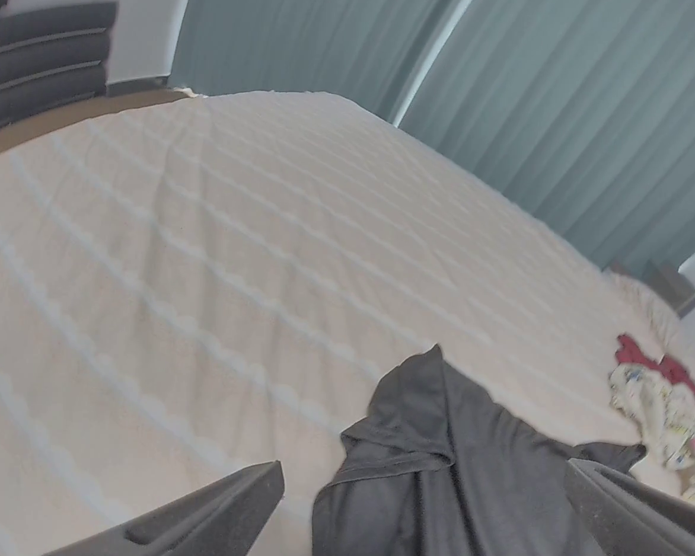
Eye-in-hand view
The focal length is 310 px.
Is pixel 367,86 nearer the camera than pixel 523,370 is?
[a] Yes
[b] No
[b] No

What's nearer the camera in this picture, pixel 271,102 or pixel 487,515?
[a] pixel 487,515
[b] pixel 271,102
[a] pixel 487,515

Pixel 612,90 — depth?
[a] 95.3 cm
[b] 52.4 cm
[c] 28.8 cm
[a] 95.3 cm

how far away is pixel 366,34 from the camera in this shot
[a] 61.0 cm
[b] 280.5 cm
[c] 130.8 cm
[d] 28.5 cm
[c] 130.8 cm

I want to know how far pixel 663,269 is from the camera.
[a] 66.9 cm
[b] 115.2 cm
[b] 115.2 cm

